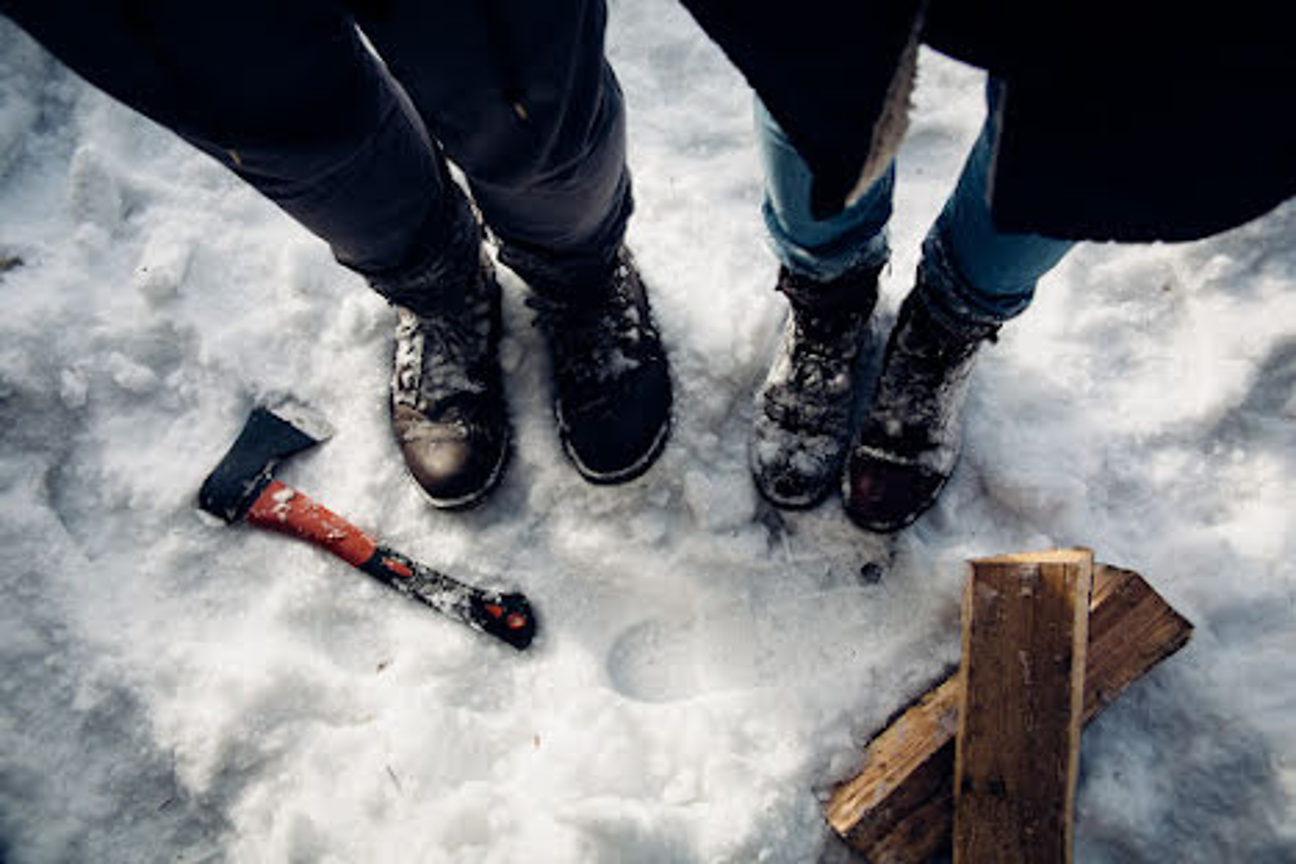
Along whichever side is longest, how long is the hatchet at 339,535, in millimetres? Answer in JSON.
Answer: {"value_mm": 344}
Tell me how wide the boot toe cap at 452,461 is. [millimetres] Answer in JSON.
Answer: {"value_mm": 102}
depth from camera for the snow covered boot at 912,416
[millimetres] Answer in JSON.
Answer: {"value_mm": 701}
